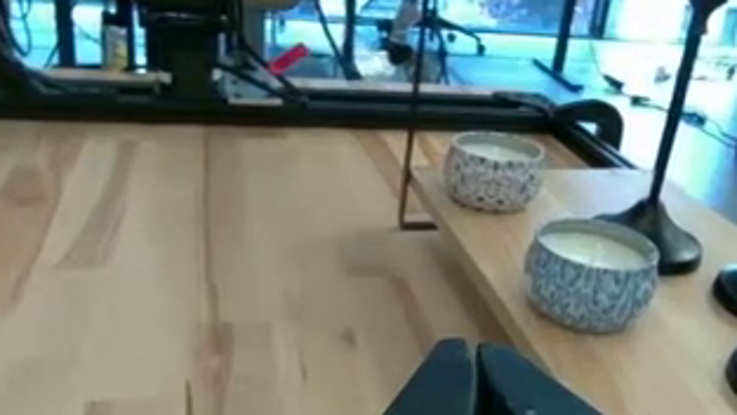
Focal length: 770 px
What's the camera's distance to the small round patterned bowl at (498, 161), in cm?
Around 46.1 cm
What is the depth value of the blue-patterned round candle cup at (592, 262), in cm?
Around 36.7 cm
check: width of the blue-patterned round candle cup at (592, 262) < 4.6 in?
Yes
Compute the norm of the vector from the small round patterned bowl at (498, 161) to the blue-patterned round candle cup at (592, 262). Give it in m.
Around 0.117 m
